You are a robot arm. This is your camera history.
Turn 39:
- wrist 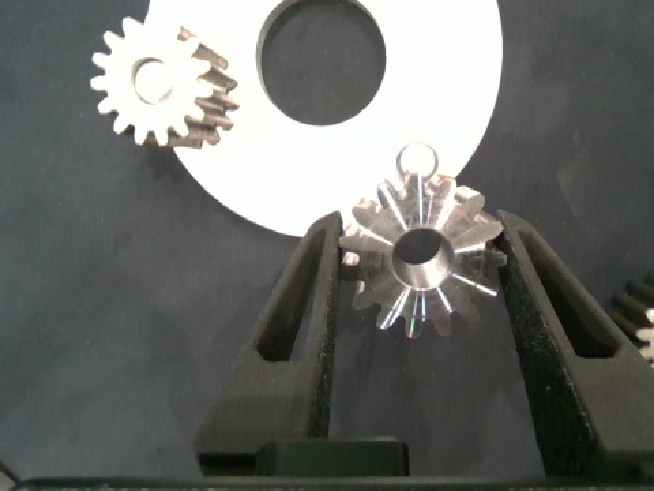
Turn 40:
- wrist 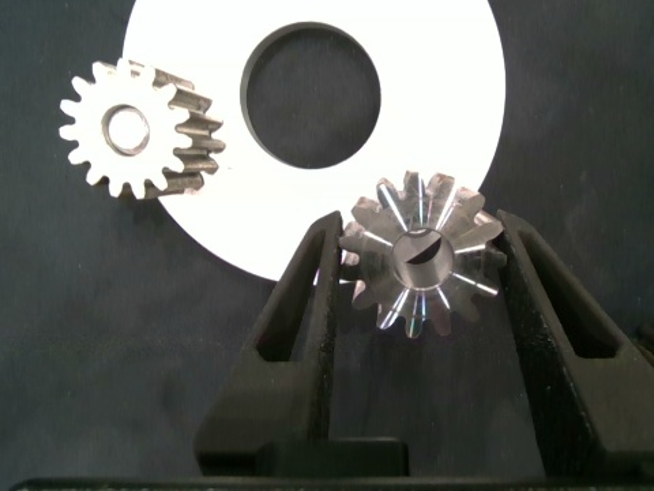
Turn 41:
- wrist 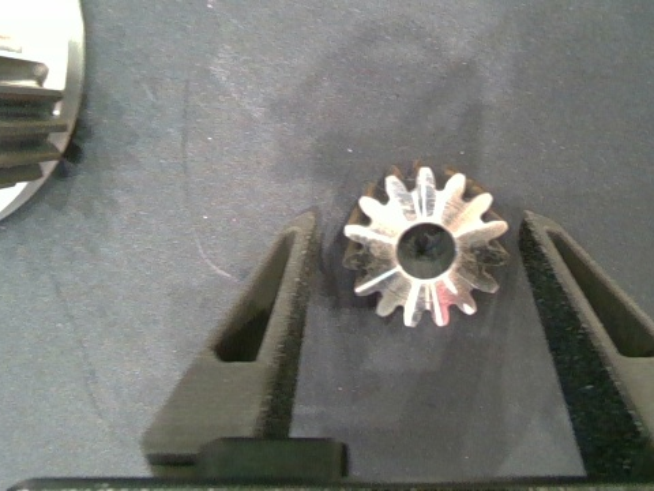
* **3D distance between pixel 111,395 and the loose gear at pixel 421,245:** 125 millimeters.
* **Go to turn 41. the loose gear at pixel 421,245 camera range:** 111 millimeters.
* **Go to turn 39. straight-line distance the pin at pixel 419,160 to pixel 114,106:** 108 millimeters.
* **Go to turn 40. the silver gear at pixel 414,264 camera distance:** 105 millimeters.
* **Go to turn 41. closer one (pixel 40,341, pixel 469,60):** Pixel 469,60.
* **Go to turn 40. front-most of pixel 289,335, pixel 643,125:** Pixel 289,335.
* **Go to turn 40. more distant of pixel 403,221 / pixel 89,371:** Pixel 89,371.
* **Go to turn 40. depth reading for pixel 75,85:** 142 millimeters.
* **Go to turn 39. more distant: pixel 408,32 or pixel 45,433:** Pixel 45,433.
